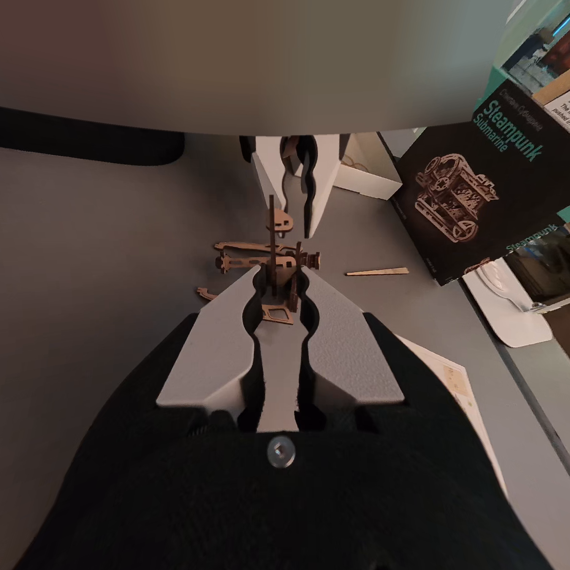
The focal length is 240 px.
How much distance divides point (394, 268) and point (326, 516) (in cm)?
30.2

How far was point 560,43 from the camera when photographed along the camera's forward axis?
236.6 centimetres

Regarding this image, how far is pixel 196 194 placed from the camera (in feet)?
0.77

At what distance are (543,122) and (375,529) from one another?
35.5 centimetres

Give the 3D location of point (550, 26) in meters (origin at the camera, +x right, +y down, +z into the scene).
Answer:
(2.634, -2.557, 2.369)

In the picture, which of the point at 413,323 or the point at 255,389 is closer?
the point at 255,389

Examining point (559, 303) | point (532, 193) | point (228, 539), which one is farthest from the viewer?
point (559, 303)

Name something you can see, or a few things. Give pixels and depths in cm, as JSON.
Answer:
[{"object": "black box", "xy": [481, 191], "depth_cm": 27.4}]

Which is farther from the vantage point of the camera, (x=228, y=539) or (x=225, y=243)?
(x=225, y=243)

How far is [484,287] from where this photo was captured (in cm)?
36.7

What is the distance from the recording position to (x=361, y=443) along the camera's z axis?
51 millimetres

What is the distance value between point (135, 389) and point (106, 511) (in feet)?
0.09

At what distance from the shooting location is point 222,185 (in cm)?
25.4

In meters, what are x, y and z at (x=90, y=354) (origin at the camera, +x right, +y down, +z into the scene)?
(-0.117, 0.042, 0.143)

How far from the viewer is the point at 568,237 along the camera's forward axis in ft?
8.25

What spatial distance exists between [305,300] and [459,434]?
64 millimetres

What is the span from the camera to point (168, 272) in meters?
0.19

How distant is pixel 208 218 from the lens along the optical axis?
0.23m
